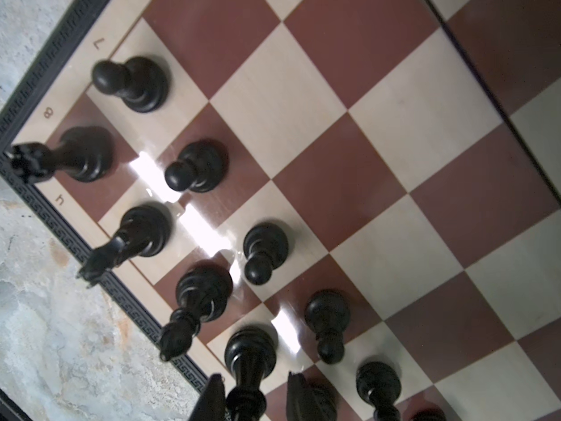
Would pulling the slim black plastic chessman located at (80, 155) to the left bring it closer to the centre of the photo?
=> no
Gripper's leading side when heading for the slim black plastic chessman, camera view: left or right?
=> left
